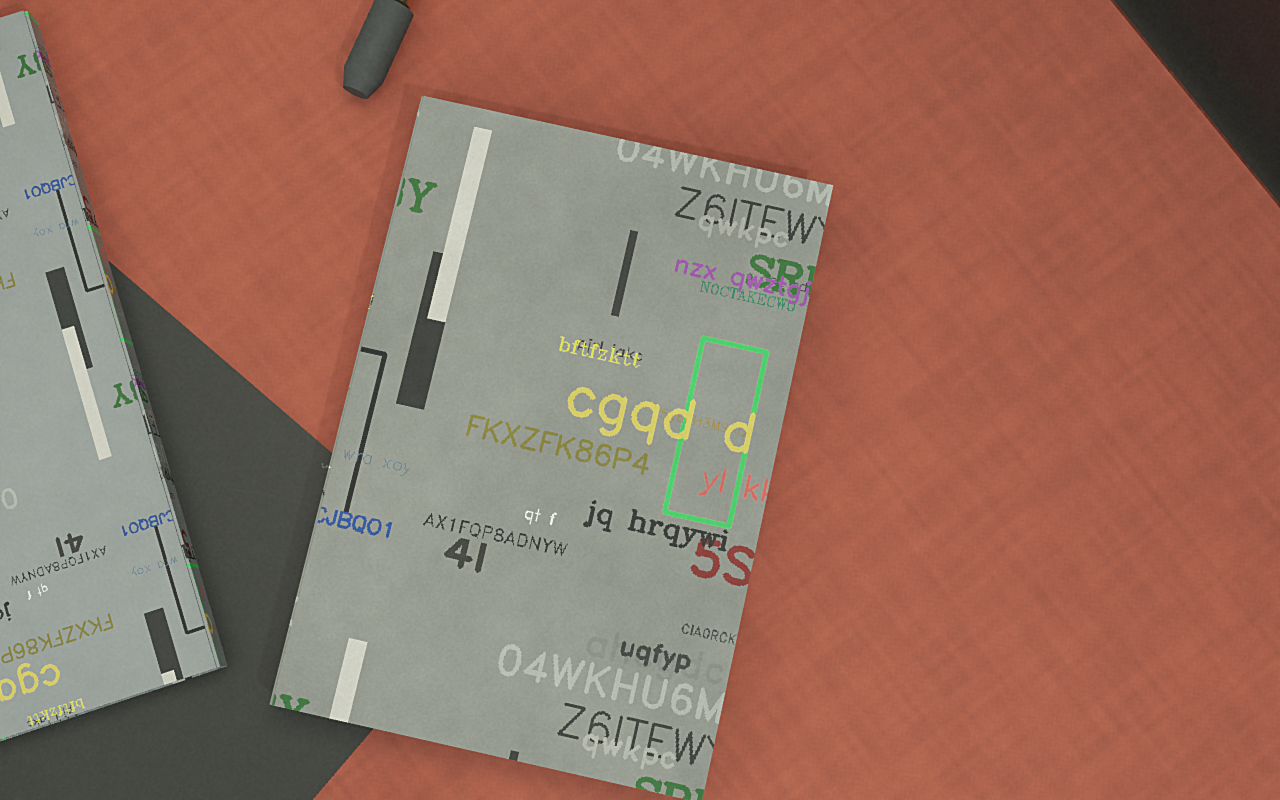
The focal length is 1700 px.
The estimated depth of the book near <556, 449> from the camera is 57.1 cm.
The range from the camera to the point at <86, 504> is 57.3 cm.
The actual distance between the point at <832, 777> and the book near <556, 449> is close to 14.5 cm.
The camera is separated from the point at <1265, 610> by 58.3 cm.
